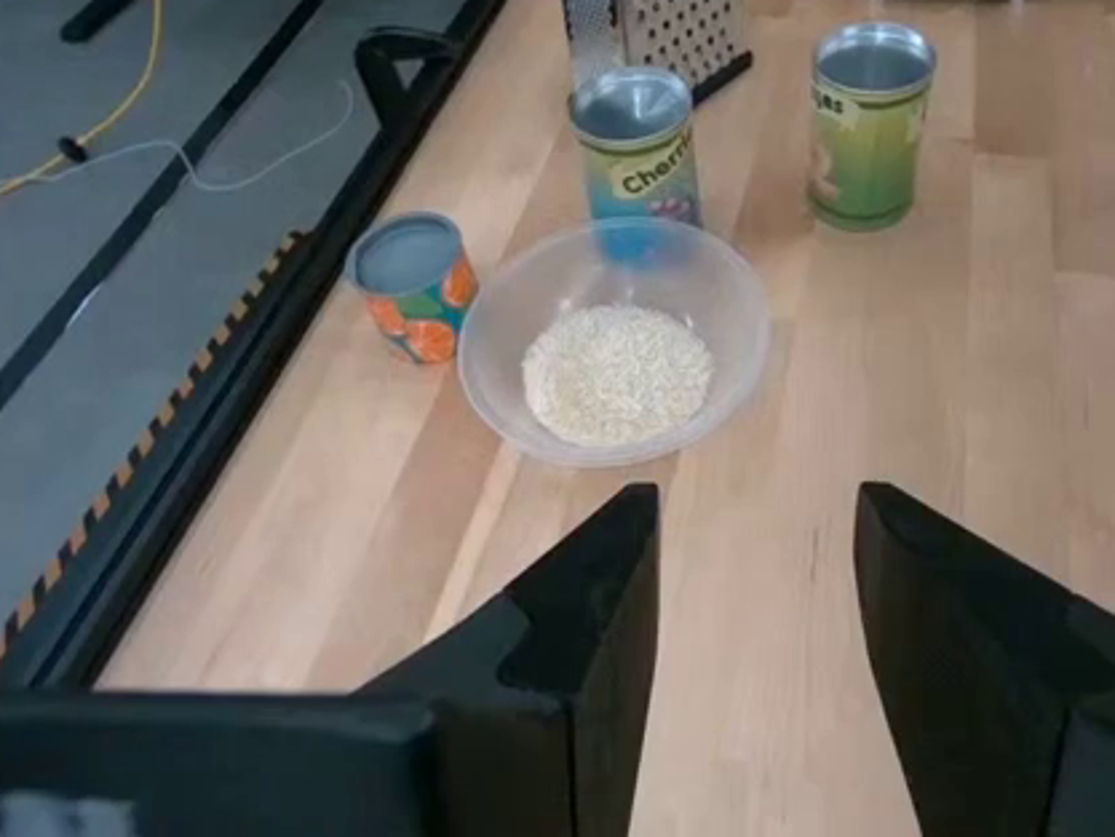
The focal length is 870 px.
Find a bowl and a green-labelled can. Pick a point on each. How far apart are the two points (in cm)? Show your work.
Bowl: at (651, 263), depth ≈ 48.4 cm
Green-labelled can: at (632, 102), depth ≈ 47.6 cm
Gap in the image plane ≈ 8.8 cm
Depth gap = 48.4 − 47.6 = 0.8 cm
Total distance = √(gap in the image plane² + depth gap²) = √(8.8² + 0.8²) = 8.8 cm
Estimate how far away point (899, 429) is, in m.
0.440
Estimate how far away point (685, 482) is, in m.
0.433
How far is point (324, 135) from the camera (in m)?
2.119
